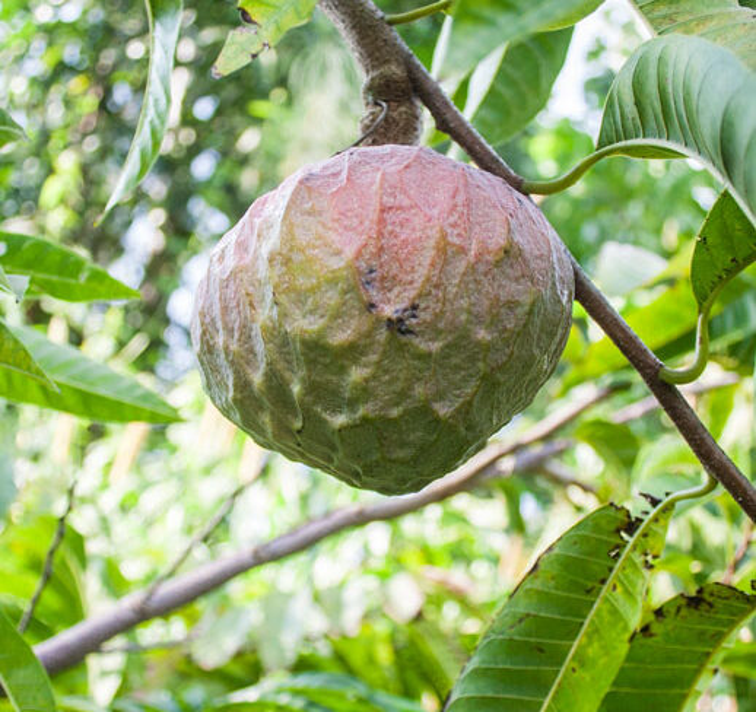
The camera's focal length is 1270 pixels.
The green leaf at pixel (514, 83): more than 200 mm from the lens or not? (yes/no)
Yes.
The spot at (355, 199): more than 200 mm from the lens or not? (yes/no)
Yes.
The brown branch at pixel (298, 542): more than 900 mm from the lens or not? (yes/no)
No.
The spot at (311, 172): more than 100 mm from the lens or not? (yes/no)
Yes.
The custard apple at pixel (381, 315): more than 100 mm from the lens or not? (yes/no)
Yes.
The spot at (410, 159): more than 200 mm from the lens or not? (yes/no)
Yes.
